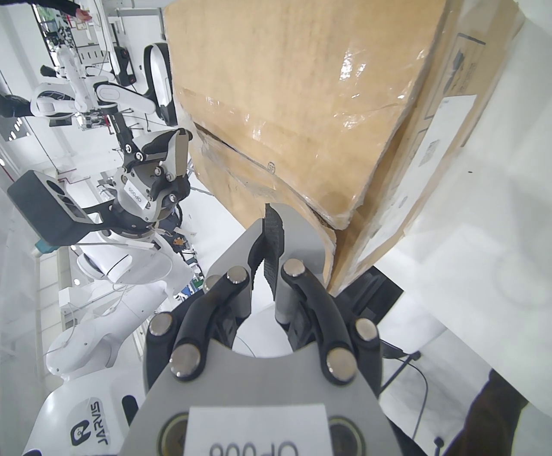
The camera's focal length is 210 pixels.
Question: What distance is the point at (252, 130) from the camera at? Reply in plain English.
Answer: Looks like 6.3 inches.

Question: What distance is the point at (400, 15) from the camera at? Reply in plain English.
Answer: Looks like 2.5 inches.

Question: What distance is the point at (78, 160) from the camera at? Reply in plain English.
Answer: Looks like 193.8 inches.

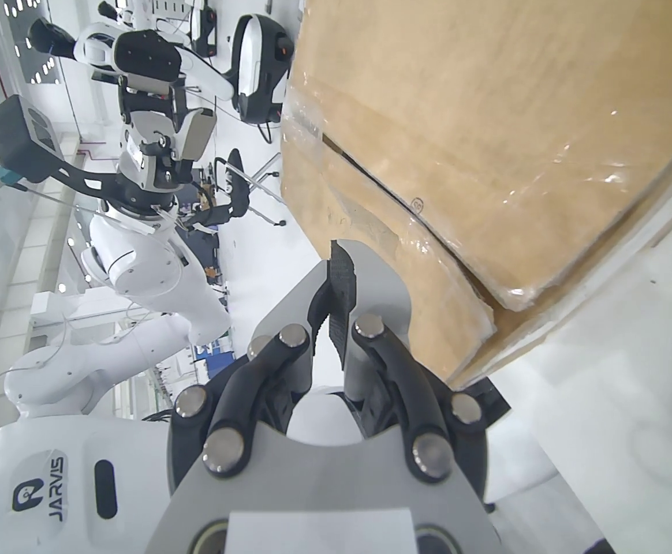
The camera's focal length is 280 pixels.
Question: What distance is the point at (402, 212) from the camera at? Reply in plain English.
Answer: Looks like 6.6 inches.

Question: What distance is the point at (359, 337) from the camera at? Reply in plain English.
Answer: Looks like 3.3 inches.

Question: What distance is the point at (583, 148) from the camera at? Reply in plain English.
Answer: Looks like 3.4 inches.

